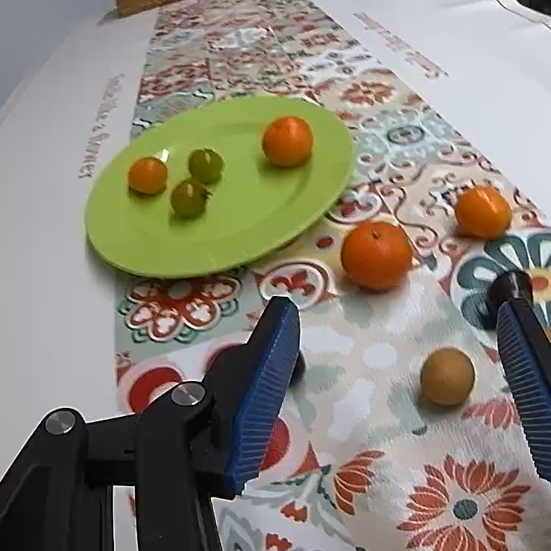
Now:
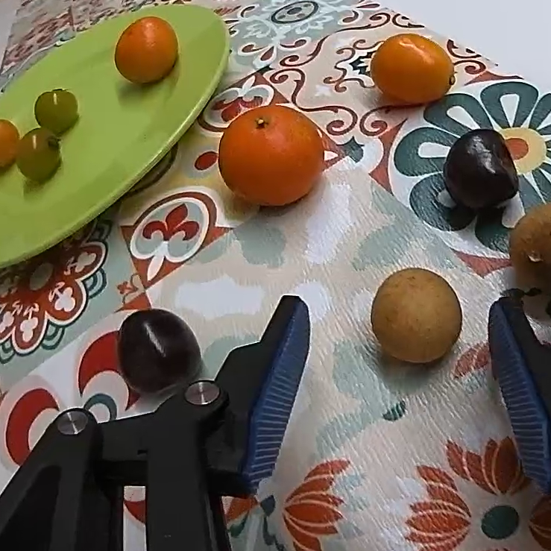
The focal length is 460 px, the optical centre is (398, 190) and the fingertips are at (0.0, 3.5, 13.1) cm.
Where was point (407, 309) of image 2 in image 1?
[443, 369]
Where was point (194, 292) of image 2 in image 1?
[305, 331]
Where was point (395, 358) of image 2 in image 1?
[428, 398]
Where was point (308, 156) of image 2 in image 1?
[401, 263]
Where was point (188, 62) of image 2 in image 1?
[320, 162]
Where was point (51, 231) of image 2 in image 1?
[197, 265]
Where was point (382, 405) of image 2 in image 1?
[413, 425]
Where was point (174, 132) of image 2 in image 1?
[308, 220]
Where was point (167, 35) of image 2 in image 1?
[306, 136]
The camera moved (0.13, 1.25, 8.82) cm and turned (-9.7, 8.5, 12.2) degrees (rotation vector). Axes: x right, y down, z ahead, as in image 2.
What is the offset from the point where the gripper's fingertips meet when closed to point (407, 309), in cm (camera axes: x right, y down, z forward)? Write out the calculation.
Same point in image 1: (443, 369)
Lens distortion: too large to triangulate
Estimated depth ≈ 11.9 cm
Right of the camera = (x − centre x) × depth ÷ focal length = (407 − 398) × 11.9 ÷ 460 = 0.2 cm
Down from the camera = (y − centre y) × depth ÷ focal length = (309 − 190) × 11.9 ÷ 460 = 3.1 cm
Offset = (right, down, depth) − fingertips = (0.2, 3.1, 11.9) − (0.0, 3.5, 13.1) = (0.2, -0.4, -1.2) cm
Between the fingers? yes
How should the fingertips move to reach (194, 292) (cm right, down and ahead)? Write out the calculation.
Same point in image 1: (305, 331)
Lens distortion: too large to triangulate
Estimated depth ≈ 15.2 cm
Right of the camera ≈ -7.4 cm
Down from the camera ≈ 3.7 cm
Offset = (right, down, depth) − fingertips = (-7.4, 3.7, 15.2) − (0.0, 3.5, 13.1) = (-7.4, 0.2, 2.1) cm
Between the fingers? no
